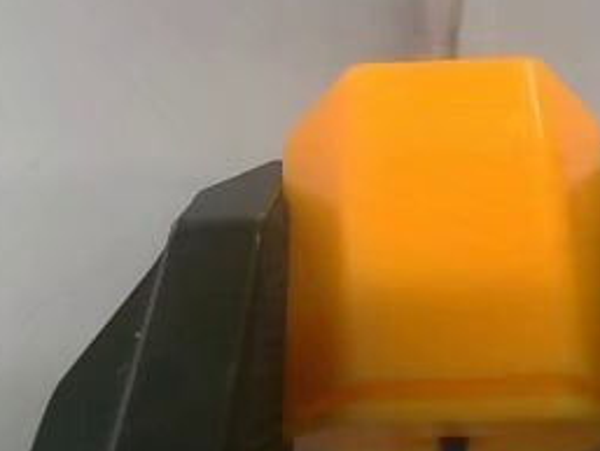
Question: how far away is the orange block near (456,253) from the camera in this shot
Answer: Roughly 7.6 cm.

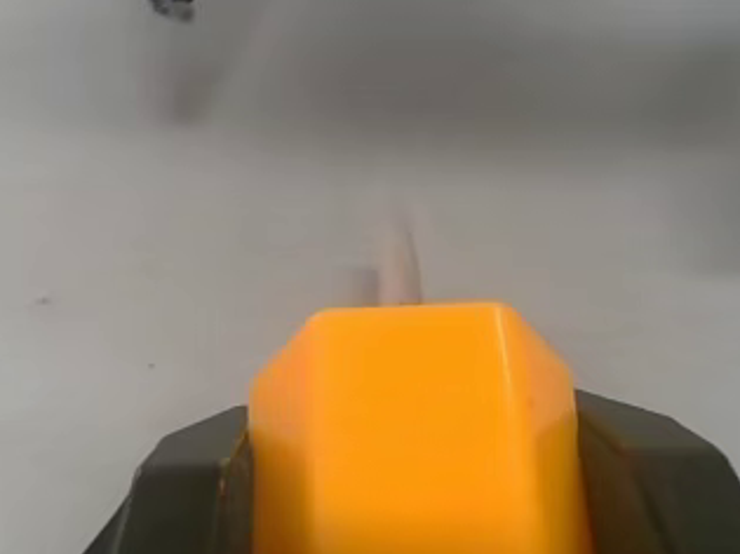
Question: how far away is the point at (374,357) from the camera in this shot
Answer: Roughly 8.5 cm.

